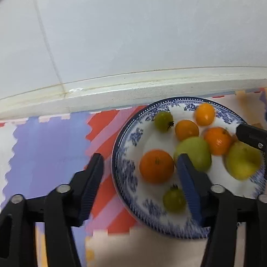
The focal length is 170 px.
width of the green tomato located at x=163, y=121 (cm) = 2.9
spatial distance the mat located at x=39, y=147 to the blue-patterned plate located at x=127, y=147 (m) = 0.149
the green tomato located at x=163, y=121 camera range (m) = 0.239
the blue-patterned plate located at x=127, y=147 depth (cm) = 22.4
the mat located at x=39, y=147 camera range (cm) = 23.5
